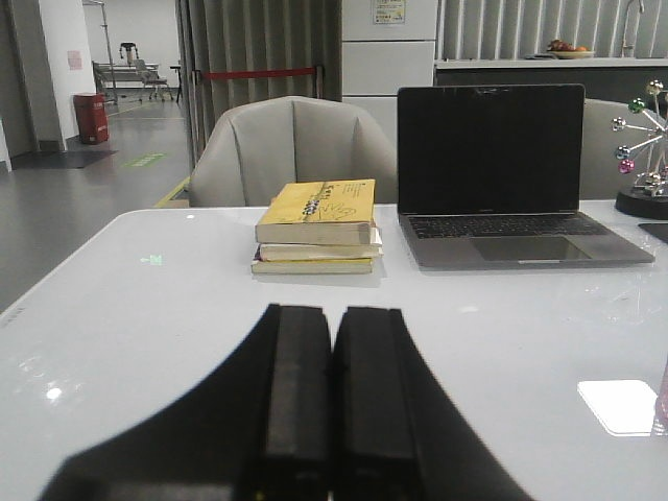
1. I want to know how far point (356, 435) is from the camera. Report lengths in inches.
2.9 inches
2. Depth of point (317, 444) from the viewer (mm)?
74 millimeters
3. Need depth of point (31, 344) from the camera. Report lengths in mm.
504 millimeters
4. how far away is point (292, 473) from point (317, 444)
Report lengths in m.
0.005 meters
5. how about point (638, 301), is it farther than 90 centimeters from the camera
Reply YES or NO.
NO
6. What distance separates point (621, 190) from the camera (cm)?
89.2 centimeters
